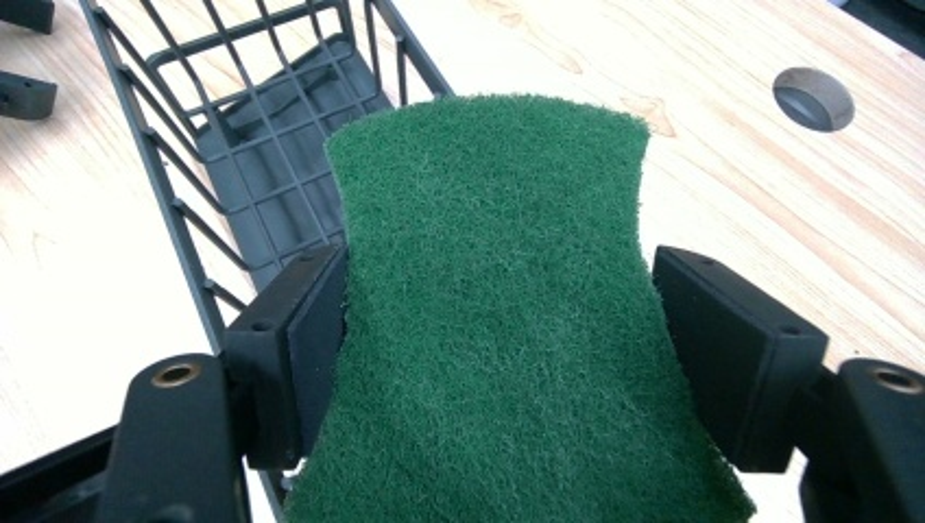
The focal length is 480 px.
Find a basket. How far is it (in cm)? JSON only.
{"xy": [245, 79], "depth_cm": 21.3}
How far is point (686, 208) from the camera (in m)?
0.255
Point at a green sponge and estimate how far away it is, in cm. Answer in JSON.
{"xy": [511, 417], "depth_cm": 7.9}
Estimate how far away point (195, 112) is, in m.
0.206
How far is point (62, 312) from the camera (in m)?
0.217
